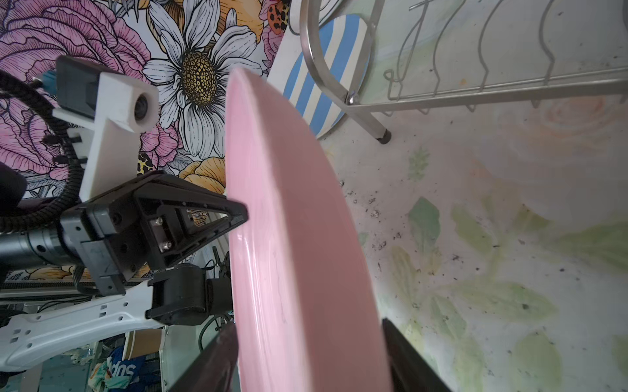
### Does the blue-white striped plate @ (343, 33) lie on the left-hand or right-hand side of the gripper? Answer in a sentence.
To center on the blue-white striped plate @ (343, 33), the arm must translate right.

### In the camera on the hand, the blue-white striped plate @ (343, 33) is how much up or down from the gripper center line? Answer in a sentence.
Relative to where the jaws point in the wrist view, the blue-white striped plate @ (343, 33) is 160 mm up.

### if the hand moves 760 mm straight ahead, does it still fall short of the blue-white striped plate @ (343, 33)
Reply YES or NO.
NO

